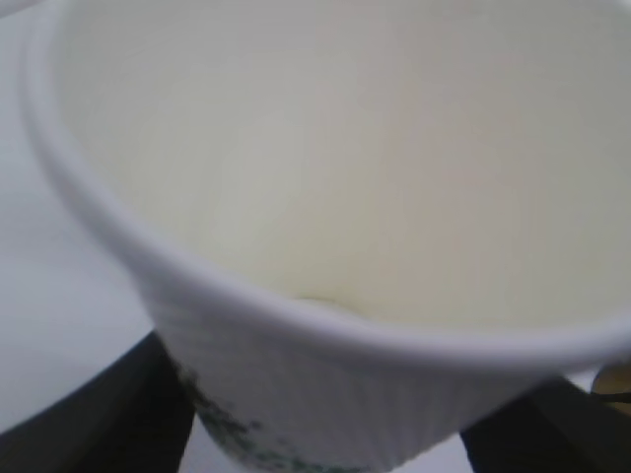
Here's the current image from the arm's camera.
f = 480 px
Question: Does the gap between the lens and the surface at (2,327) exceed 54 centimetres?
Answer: No

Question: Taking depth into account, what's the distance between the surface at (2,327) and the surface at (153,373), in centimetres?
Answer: 18.5 centimetres

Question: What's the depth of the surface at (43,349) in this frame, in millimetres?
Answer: 220 millimetres

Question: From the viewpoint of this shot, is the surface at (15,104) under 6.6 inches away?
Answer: No

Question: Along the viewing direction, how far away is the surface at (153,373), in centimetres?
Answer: 8.4 centimetres

